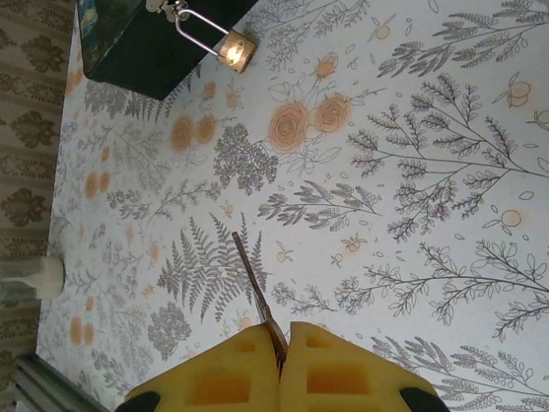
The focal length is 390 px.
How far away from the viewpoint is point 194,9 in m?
0.337

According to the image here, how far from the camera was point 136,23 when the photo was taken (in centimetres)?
33.4

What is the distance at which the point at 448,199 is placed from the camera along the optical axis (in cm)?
22.5

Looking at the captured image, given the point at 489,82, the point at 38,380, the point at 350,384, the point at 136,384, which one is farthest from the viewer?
the point at 38,380

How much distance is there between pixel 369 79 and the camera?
0.874 ft

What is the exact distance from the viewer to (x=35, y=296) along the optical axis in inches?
22.09

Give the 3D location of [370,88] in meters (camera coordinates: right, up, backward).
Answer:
(0.066, 0.082, -0.266)

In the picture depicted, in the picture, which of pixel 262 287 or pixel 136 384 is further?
pixel 136 384

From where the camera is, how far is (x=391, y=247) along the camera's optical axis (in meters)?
0.245

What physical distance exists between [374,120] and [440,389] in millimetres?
170

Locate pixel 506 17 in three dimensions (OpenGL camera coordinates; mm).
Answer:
(130, 106, -213)

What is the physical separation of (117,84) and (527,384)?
41.5 centimetres

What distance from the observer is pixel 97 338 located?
19.36 inches

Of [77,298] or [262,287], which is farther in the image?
[77,298]

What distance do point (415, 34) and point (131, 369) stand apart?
429 mm

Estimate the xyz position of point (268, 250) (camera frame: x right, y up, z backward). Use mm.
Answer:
(-5, -36, -313)

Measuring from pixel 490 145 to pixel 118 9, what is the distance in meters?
0.330

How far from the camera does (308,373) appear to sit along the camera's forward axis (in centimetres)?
7.0

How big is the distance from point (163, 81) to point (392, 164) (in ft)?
0.906

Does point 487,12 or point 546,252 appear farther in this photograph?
point 487,12

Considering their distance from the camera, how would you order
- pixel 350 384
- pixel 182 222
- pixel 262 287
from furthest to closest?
1. pixel 182 222
2. pixel 262 287
3. pixel 350 384

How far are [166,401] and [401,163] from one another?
0.713 ft

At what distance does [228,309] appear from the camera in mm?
338
